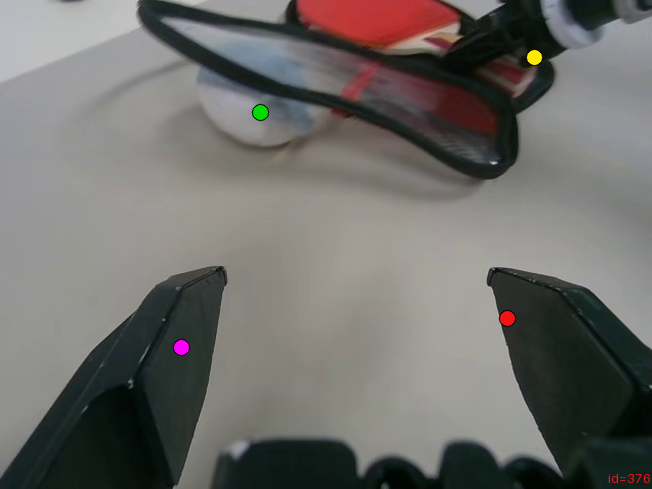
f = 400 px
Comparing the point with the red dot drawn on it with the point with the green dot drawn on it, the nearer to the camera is the point with the red dot drawn on it.
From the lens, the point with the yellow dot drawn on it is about 29cm away.
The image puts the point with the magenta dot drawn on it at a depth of 7cm.
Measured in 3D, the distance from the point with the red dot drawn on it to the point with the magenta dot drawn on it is 7cm.
